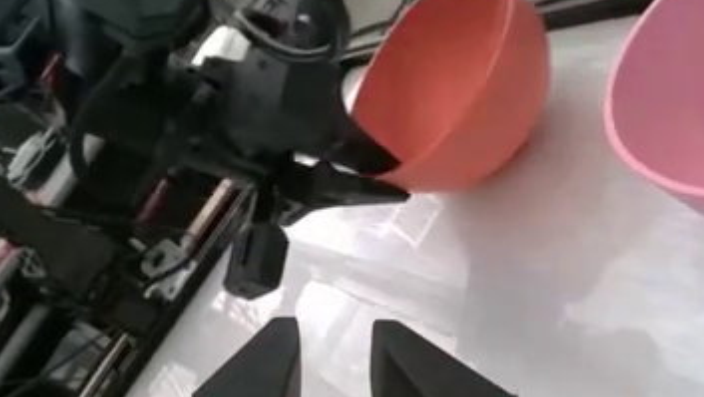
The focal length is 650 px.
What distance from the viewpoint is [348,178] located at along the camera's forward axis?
39.1 centimetres

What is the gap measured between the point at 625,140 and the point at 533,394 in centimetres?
12.0

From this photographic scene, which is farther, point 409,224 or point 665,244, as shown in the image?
point 409,224

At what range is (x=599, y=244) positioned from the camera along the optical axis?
337 millimetres

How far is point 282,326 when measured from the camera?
0.10 meters

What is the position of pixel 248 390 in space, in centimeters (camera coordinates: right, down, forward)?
(-1.2, 2.3, 7.5)

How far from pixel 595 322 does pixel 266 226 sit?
16.9 cm

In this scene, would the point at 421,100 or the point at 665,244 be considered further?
the point at 421,100

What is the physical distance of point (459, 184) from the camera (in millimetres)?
405

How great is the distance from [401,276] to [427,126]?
0.12 m

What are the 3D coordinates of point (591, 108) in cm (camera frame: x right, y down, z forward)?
(14.2, -5.3, 41.6)

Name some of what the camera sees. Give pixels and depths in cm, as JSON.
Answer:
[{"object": "red bowl", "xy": [453, 64], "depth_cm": 49.1}]

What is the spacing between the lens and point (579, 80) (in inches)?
17.42

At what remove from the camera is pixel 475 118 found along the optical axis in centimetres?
37.1

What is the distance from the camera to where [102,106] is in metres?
0.33

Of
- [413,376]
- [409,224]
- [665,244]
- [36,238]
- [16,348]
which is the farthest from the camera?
[16,348]

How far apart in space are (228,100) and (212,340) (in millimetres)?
340

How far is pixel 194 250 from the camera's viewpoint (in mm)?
762
